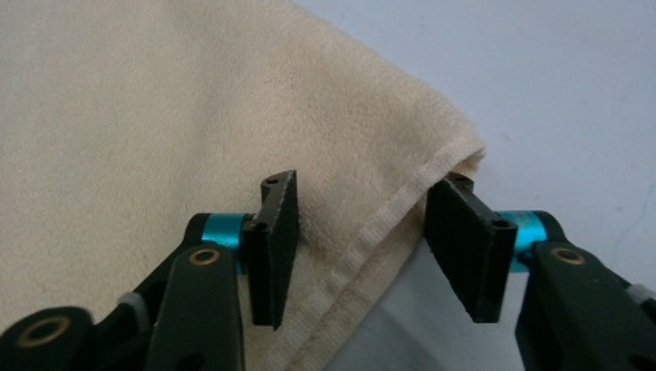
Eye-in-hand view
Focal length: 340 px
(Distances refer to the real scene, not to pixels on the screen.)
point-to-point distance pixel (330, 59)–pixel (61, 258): 10 centimetres.
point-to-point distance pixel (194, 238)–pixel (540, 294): 7 centimetres.
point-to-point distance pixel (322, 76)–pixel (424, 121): 4 centimetres.
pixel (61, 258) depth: 10 centimetres.
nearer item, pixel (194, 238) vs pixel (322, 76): Pixel (194, 238).
